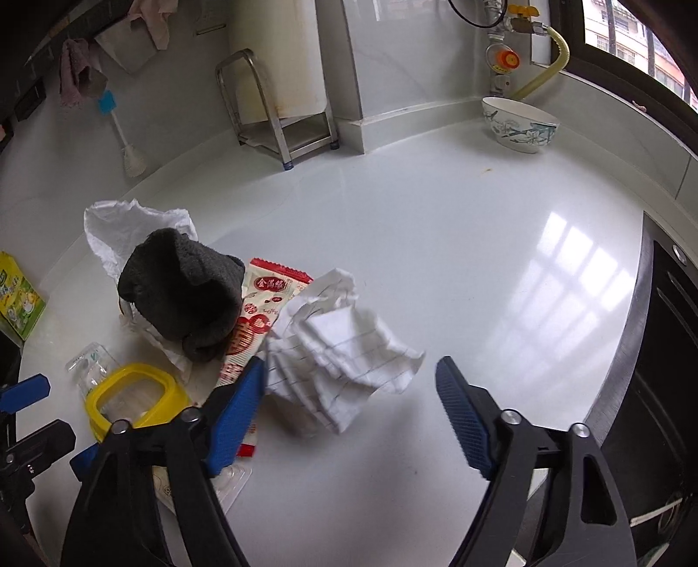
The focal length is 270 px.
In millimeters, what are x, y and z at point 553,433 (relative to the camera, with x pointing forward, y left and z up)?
(60, -66, -44)

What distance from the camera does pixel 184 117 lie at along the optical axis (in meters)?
0.316

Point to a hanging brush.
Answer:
(126, 148)

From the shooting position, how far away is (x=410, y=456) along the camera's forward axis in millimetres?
112

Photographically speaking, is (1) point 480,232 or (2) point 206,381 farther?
(1) point 480,232

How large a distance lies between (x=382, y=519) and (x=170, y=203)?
0.443m

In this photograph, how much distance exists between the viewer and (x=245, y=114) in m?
0.321

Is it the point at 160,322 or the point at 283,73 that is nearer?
the point at 160,322

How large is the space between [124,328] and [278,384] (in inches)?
8.02

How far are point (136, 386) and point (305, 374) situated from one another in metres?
0.149

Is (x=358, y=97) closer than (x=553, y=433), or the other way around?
(x=553, y=433)

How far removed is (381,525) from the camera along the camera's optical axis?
9.2cm

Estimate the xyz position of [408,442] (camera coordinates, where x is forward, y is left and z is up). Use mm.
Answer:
(116, -29, -71)

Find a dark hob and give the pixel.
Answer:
[668,327]

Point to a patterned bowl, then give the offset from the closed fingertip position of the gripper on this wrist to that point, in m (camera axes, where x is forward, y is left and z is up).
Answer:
(519, 124), offset (0.101, -0.207, 0.250)

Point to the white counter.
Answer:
(458, 244)

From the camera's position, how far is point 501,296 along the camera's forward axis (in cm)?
15.6

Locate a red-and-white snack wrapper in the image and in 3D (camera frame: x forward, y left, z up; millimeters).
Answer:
(261, 314), at (132, 45, -8)

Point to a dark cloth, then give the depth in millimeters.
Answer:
(183,292), 107 millimeters

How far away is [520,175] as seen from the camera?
9.36 inches

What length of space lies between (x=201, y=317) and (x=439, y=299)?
0.137m

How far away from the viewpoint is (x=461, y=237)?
19.1 centimetres

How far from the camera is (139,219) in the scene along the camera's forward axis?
0.108m
